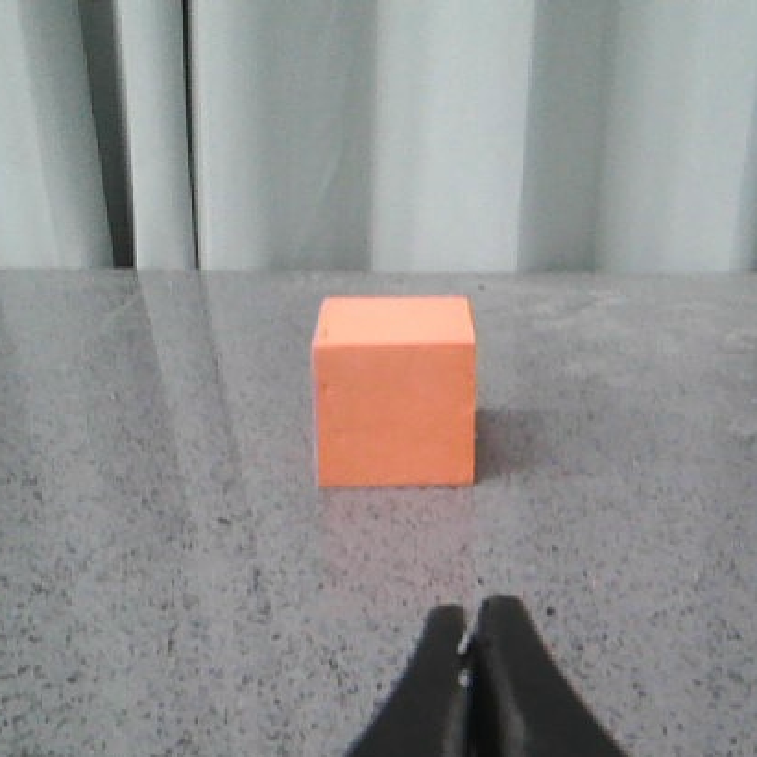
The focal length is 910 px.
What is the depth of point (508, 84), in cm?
62.2
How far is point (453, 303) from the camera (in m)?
0.379
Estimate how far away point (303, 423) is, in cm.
41.4
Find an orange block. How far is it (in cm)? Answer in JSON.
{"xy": [390, 359], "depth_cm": 33.4}
